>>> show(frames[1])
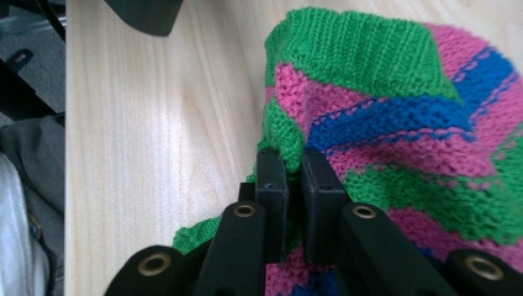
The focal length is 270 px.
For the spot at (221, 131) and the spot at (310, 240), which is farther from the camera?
the spot at (221, 131)
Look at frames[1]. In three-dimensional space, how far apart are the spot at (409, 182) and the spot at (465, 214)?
roughly 1.7cm
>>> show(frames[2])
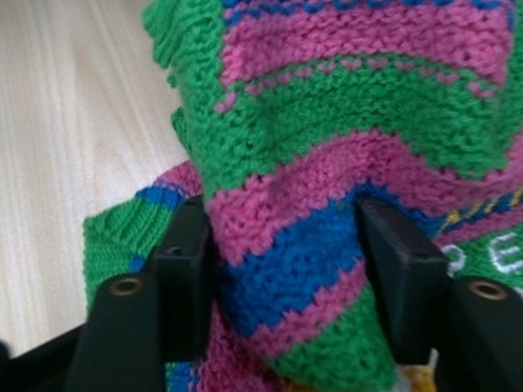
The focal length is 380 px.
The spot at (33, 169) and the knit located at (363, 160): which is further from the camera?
the spot at (33, 169)
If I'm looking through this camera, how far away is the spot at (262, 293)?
roughly 7.7cm
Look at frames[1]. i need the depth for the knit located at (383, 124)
roughly 8.6cm
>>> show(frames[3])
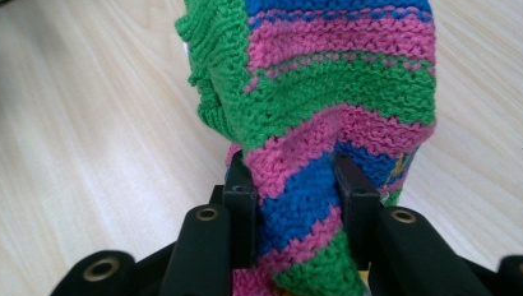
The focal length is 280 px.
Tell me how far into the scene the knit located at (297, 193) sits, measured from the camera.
roughly 7.7cm
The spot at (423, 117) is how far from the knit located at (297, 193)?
roughly 4.7cm
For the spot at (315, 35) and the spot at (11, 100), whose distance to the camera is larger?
the spot at (11, 100)
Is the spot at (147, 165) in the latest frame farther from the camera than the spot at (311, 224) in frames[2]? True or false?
true
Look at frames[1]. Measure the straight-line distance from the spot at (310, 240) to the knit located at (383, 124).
roughly 4.4cm
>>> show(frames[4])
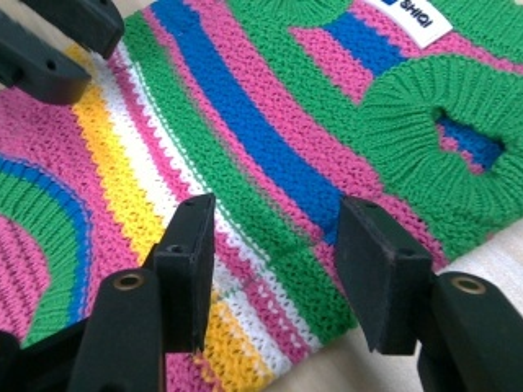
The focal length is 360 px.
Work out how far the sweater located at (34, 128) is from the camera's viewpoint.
roughly 14.4cm
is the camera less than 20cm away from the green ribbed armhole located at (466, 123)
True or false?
true
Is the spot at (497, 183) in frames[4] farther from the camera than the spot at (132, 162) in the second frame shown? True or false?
false
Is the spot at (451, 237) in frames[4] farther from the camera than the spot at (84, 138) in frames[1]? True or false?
false
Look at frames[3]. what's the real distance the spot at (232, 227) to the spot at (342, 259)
roughly 3.0cm
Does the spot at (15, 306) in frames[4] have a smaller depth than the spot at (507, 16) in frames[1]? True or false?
true
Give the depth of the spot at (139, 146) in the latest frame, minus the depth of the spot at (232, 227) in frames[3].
6.4cm
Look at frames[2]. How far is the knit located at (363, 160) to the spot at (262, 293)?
roughly 3.9cm
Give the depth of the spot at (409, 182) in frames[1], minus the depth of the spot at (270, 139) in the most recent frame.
-4.7cm
